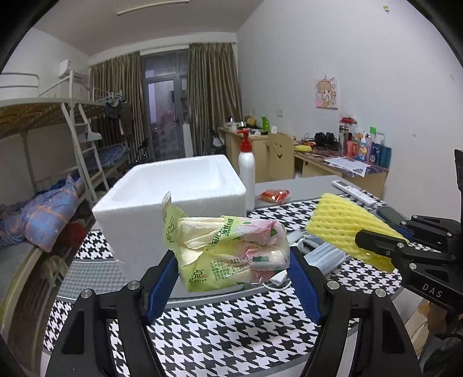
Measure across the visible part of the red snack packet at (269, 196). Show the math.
Real size ≈ 7.8 cm
Edge pixels: (259, 196), (286, 196)
Size in pixels = 286 − 259 = 27 px
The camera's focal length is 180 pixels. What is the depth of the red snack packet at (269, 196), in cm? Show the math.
Depth = focal length × real size / size in pixels = 180 × 7.8 / 27 = 52.0 cm
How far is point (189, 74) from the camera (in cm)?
293.3
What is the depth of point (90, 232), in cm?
37.5
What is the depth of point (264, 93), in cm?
242.8
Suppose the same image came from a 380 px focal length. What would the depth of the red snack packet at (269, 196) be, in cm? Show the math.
Depth = focal length × real size / size in pixels = 380 × 7.8 / 27 = 109.8 cm
